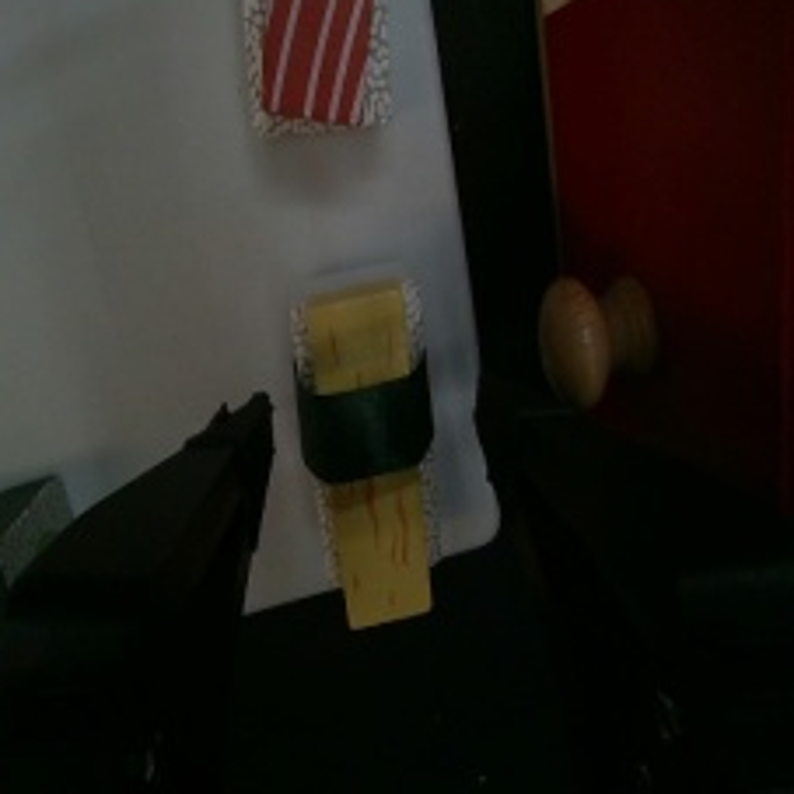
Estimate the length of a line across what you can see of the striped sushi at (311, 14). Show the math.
Real size ≈ 3.3 cm
Edges: (247, 17), (379, 11)
Size in the image = √((379 − 247)² + (17 − 11)²) = 132 px
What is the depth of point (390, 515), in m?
0.156
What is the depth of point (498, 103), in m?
0.166
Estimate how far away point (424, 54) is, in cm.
16.1
